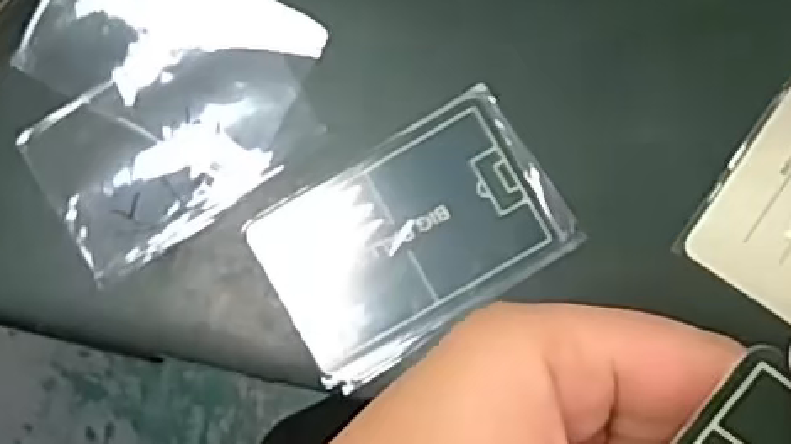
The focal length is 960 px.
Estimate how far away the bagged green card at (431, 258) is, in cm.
29.2
